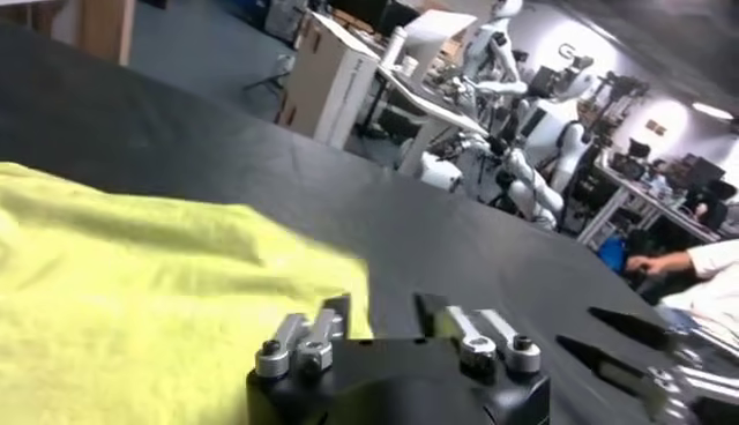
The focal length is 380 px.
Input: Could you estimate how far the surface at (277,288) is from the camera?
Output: 25.7 centimeters
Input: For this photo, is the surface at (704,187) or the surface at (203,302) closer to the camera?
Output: The surface at (203,302)
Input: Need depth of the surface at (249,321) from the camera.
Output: 22.8 centimeters
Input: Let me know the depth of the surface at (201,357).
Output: 20.1 centimeters
